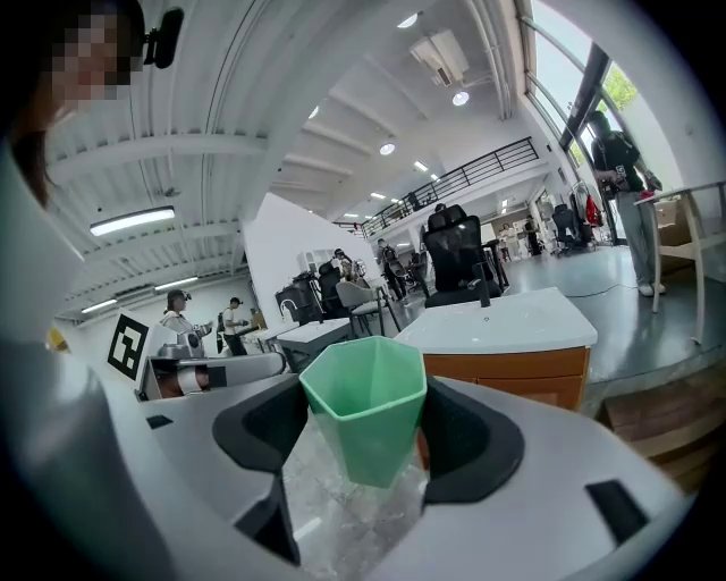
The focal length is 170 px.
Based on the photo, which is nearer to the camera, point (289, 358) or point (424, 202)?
point (289, 358)

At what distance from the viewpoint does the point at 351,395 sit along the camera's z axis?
0.12m

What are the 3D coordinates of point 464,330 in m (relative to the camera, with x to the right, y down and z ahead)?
(0.319, 0.129, 0.494)

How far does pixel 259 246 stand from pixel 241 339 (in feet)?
5.53

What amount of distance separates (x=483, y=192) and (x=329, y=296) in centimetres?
554.6

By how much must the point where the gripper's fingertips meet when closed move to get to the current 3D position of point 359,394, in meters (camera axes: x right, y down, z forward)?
(0.003, 0.027, 0.013)

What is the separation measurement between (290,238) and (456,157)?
5.95 metres

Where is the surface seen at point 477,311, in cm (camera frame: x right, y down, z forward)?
(44.3, 8.3, 60.1)

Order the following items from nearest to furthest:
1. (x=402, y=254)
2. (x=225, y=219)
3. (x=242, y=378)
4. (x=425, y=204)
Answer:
(x=242, y=378)
(x=225, y=219)
(x=425, y=204)
(x=402, y=254)

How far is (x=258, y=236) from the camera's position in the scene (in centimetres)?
268.7

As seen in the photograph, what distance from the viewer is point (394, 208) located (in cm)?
693.7

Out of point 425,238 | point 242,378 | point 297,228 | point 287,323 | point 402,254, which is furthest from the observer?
point 402,254

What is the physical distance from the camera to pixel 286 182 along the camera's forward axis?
5756mm

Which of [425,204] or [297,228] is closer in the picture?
[297,228]

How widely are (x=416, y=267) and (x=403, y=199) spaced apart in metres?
6.30

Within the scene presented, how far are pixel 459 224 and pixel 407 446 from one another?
1.59 m

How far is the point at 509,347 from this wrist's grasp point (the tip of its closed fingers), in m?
0.42

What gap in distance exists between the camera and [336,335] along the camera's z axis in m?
1.24

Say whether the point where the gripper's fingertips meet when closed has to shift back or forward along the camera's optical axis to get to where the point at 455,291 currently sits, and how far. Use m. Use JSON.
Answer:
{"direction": "forward", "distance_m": 1.126}

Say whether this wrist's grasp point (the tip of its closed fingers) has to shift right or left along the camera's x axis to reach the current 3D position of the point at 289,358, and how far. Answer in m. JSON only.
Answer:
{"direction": "left", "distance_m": 0.722}

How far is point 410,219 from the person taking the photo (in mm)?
6026

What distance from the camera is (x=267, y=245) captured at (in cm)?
283.7

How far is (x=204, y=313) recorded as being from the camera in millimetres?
3621

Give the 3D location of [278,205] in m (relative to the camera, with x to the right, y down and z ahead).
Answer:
(-1.897, -1.866, 3.336)

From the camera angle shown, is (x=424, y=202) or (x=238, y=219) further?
(x=424, y=202)

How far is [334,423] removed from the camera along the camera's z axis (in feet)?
0.22

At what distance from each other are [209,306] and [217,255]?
1.46m
